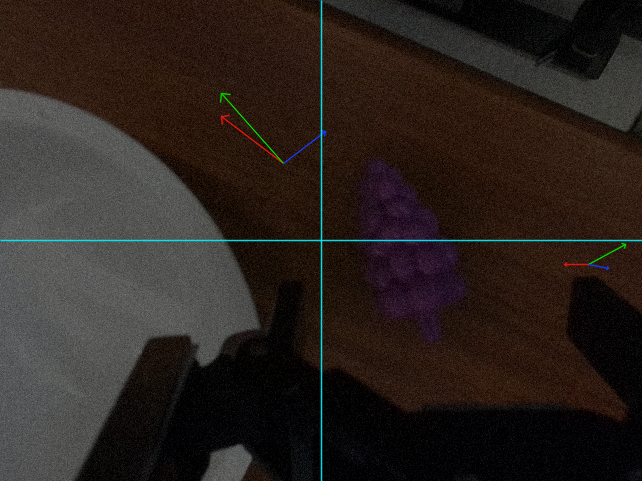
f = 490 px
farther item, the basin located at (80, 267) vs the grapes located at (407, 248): The basin.
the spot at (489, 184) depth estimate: 22.9 centimetres.
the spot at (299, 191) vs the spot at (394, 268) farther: The spot at (299, 191).
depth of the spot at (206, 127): 25.6 centimetres.
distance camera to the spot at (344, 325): 26.3 centimetres.
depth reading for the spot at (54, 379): 28.1 centimetres.
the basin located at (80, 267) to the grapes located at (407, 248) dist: 17.9 centimetres.
